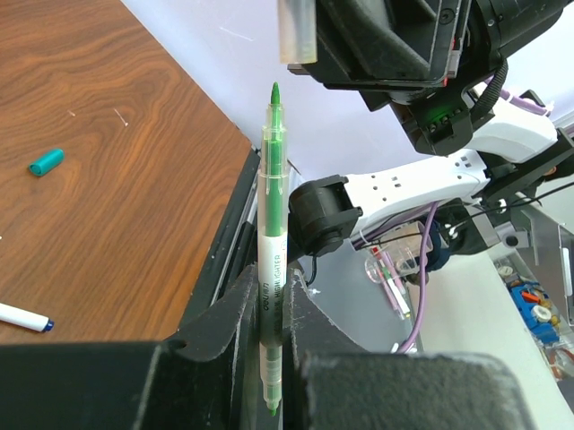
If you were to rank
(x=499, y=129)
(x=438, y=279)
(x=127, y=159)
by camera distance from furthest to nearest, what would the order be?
1. (x=438, y=279)
2. (x=127, y=159)
3. (x=499, y=129)

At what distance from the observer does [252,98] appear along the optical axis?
67.6 centimetres

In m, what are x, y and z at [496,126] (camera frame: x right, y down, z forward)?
(0.199, -0.089, 0.338)

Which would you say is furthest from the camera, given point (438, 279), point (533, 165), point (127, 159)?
point (438, 279)

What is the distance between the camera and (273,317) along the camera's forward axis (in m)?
0.125

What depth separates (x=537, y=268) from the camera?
2.245ft

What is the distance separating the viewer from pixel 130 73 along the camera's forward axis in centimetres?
47.4

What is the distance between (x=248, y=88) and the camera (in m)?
0.663

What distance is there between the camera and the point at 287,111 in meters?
0.687

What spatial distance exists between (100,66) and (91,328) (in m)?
0.326

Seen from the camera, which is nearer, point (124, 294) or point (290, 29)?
point (290, 29)

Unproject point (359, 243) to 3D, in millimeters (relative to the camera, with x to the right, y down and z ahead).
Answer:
(154, 59, 813)

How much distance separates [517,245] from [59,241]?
0.831 meters

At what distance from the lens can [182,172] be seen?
461 mm

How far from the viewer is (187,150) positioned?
0.493 metres

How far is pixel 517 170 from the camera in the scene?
1.462ft

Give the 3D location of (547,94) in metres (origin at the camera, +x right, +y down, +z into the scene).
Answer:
(0.455, -0.220, 0.617)

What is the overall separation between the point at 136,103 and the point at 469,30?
395 mm

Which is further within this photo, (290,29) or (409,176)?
(409,176)

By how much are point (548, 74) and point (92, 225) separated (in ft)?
2.395

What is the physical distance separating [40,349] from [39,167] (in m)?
0.322

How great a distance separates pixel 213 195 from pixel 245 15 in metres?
0.330

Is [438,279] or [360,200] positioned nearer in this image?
[360,200]
